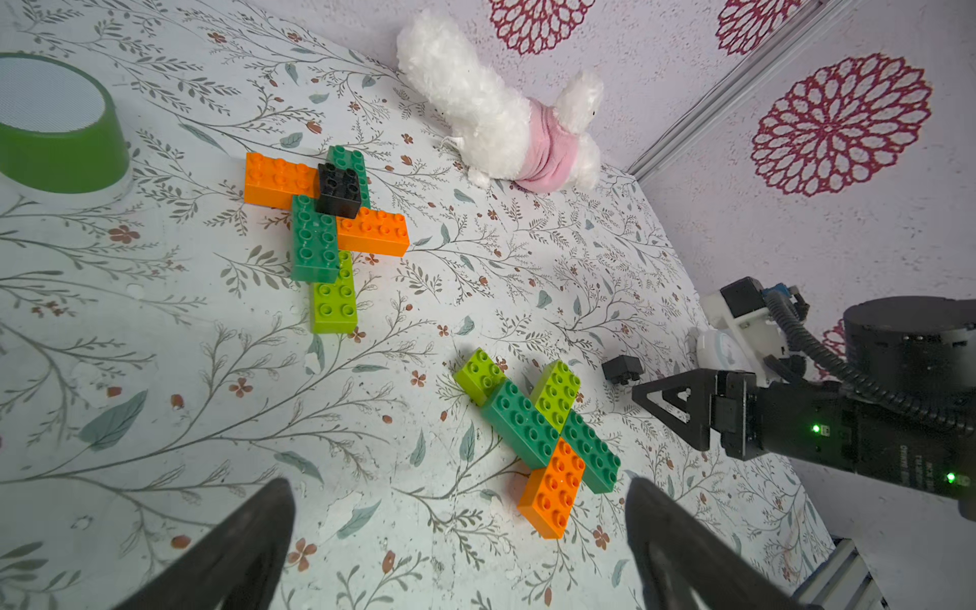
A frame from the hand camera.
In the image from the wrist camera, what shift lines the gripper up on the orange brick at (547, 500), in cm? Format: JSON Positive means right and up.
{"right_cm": 6.3, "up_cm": -15.5}
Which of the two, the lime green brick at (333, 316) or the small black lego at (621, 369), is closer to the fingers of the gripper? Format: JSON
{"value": "lime green brick"}
